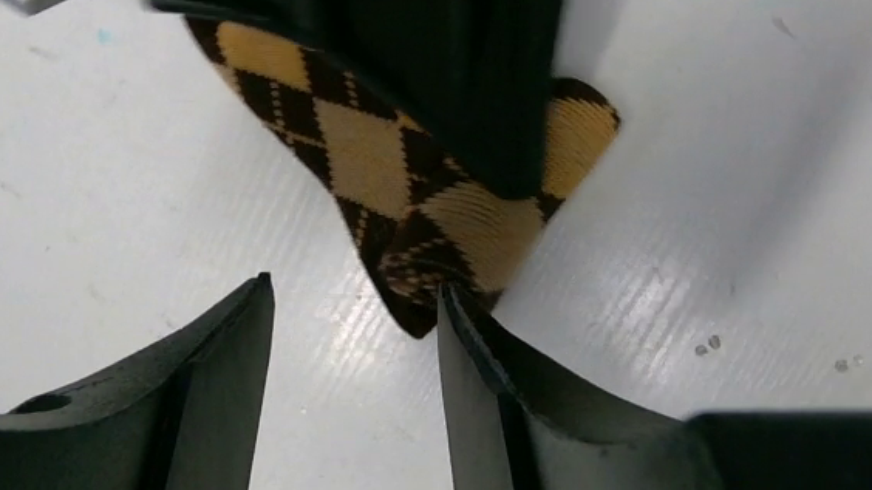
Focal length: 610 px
The side-to-side move that centers the gripper on the brown argyle sock is 2.1 cm to the right.
Projected onto the approach axis, the distance from the fingertips to the brown argyle sock comes to 3.6 cm.
